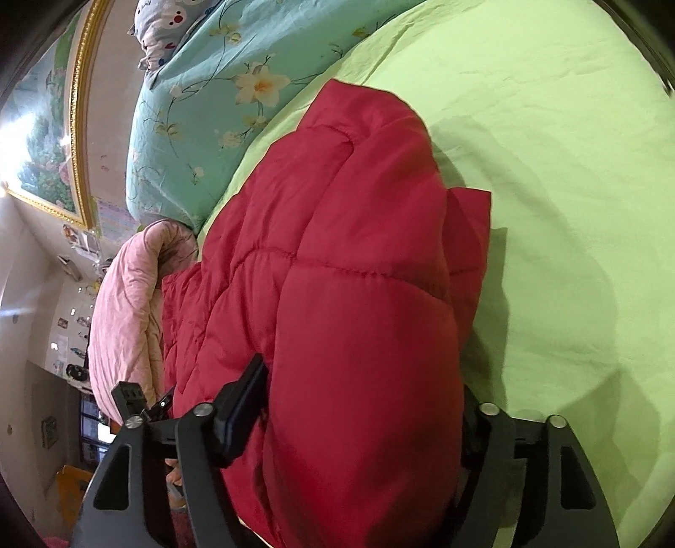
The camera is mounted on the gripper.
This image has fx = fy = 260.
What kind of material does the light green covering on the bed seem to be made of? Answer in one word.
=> Fabric
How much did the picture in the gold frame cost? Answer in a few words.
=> Can't tell from the photo
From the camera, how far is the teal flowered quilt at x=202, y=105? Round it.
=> 35 cm from the camera.
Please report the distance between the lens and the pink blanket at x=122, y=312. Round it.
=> Depth: 49 cm.
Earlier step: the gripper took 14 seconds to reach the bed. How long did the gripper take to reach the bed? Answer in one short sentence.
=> It took 14 seconds to reach the bed.
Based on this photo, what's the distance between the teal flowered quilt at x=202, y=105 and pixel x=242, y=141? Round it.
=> Roughly 12 cm.
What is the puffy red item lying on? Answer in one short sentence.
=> It is lying on a light green sheet.
